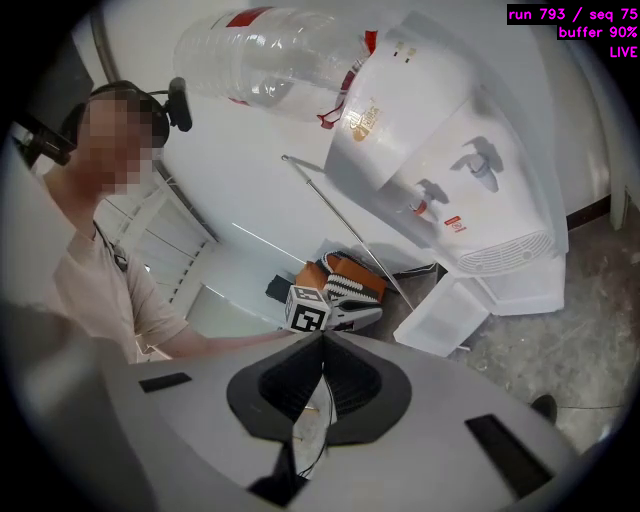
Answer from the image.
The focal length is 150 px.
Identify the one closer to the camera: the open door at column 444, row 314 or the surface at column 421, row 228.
The surface at column 421, row 228 is nearer the lens.
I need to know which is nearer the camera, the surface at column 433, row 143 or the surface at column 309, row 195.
That would be the surface at column 433, row 143.
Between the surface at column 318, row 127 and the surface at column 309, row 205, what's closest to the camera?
The surface at column 318, row 127 is closest.
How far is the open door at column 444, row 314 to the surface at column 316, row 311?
Approximately 48.4cm.
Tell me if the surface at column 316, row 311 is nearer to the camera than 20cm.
no
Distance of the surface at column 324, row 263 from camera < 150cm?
yes
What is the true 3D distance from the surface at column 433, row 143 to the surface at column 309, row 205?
75.1cm or so.
